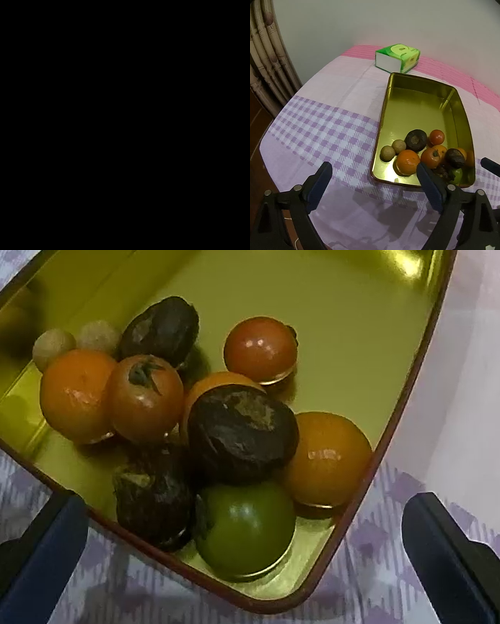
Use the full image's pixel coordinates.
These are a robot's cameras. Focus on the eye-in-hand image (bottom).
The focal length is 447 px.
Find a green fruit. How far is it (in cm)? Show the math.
Position in the image: (246, 527)
Endpoints: (194, 536), (296, 528)
Size in pixels = sqrt((296 - 194)^2 + (536 - 528)^2) = 102 px
True size: about 3.4 cm
Distance from the camera = focal length * true size / size in pixels = 447 * 3.4 / 102 = 14.9 cm
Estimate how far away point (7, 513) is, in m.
0.178
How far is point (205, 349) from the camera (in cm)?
21.8
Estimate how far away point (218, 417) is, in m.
0.139
